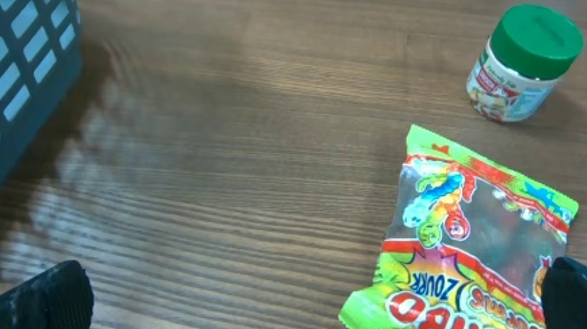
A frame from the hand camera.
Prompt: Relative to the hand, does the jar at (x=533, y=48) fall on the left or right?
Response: Right.

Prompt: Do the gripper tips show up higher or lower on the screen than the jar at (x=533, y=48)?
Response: Lower.

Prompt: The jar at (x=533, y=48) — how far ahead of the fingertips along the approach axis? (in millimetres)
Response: 259 millimeters.

